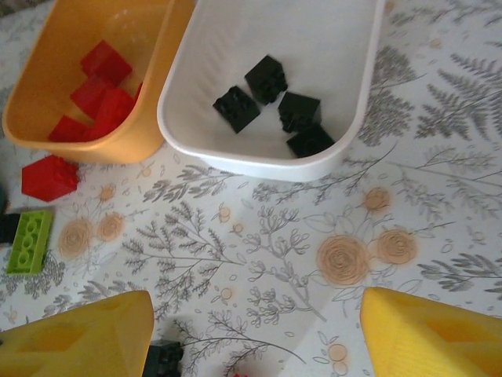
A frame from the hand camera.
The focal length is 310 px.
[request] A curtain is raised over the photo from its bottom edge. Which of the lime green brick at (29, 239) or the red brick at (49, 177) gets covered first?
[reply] The lime green brick.
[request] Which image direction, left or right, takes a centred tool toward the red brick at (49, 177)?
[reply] Left.
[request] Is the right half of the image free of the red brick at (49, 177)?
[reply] Yes.
